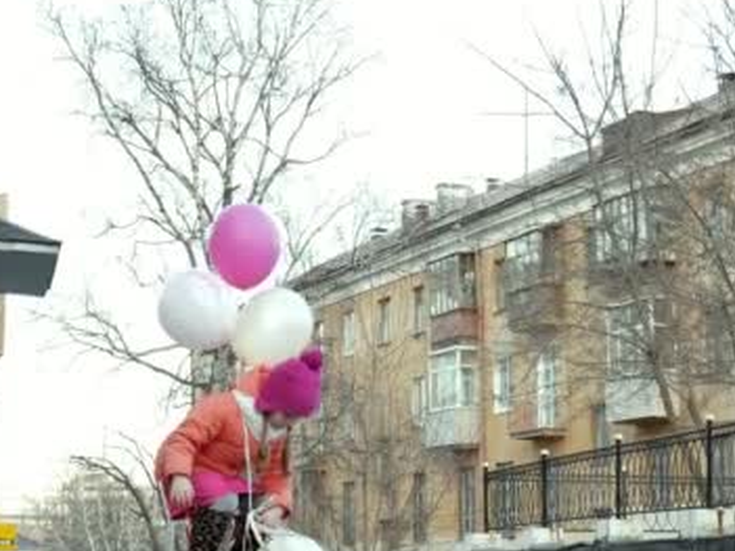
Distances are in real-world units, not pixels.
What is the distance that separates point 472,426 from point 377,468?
1062 centimetres

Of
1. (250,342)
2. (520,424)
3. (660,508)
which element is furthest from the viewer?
(520,424)

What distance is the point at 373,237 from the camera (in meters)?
33.9

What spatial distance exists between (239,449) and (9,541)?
65.3 meters

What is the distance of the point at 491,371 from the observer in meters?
46.5

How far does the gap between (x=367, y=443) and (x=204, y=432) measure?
28.1 m

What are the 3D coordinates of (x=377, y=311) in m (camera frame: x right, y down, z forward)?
(0.35, 1.19, 54.96)

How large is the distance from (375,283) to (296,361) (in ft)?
147

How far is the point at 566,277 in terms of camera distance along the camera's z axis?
28781mm

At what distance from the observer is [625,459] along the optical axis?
1850 cm

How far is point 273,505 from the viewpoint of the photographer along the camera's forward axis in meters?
9.71

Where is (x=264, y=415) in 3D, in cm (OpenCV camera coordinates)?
(-60, 82, 957)

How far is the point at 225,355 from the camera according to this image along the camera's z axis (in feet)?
85.9

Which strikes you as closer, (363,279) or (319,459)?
(319,459)

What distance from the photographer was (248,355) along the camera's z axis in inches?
382

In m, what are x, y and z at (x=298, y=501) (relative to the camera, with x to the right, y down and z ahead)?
(-1.52, 4.98, 36.18)

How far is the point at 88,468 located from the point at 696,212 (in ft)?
53.6

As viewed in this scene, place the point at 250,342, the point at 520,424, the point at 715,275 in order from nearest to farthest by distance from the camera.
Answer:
the point at 250,342, the point at 715,275, the point at 520,424

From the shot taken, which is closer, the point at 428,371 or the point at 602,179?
the point at 602,179

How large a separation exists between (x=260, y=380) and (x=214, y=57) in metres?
22.9

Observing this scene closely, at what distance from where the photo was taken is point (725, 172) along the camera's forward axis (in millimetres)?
25427

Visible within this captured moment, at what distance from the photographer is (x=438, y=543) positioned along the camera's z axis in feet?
150

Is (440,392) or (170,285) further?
(440,392)
